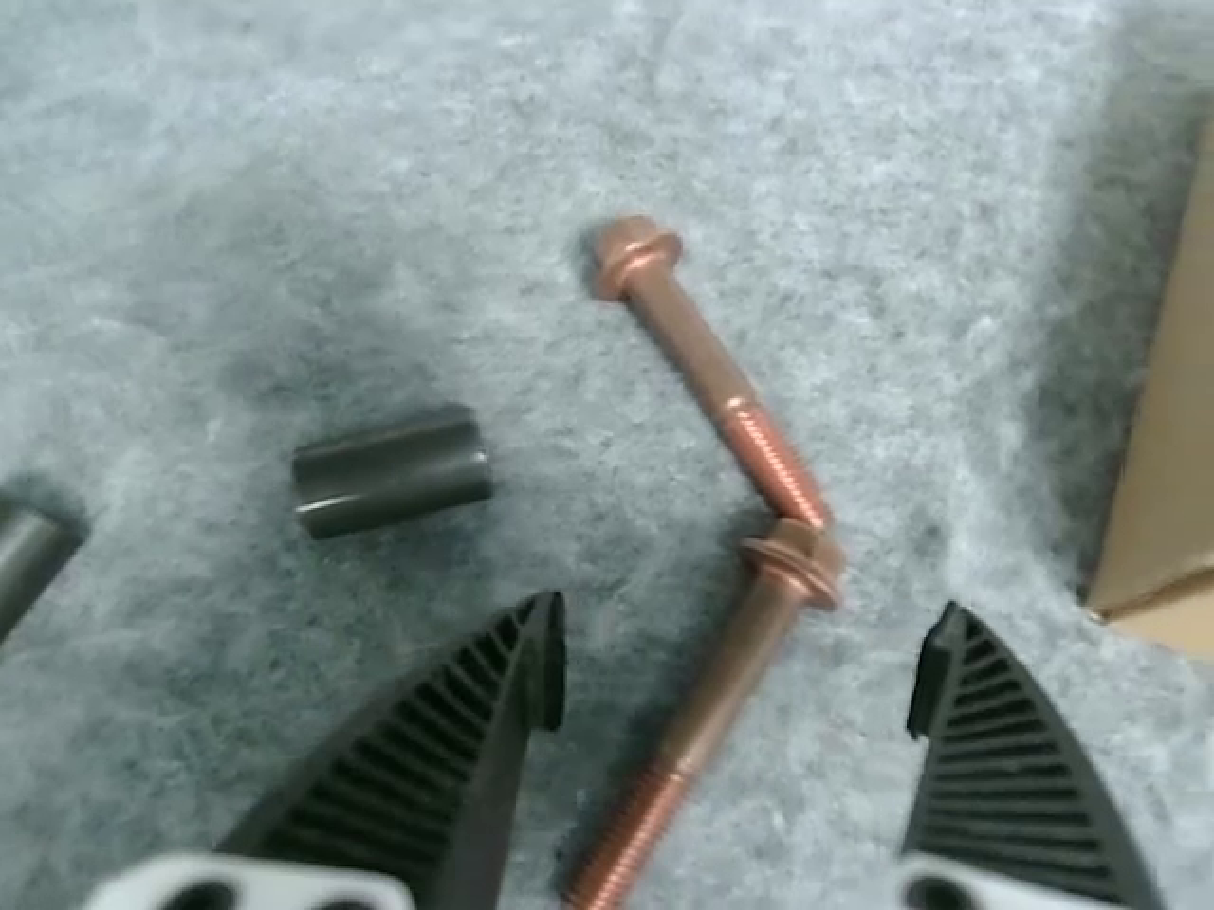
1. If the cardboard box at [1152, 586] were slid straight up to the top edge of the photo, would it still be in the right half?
Yes.
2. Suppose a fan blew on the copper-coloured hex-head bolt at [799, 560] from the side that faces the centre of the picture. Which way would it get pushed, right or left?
Right.
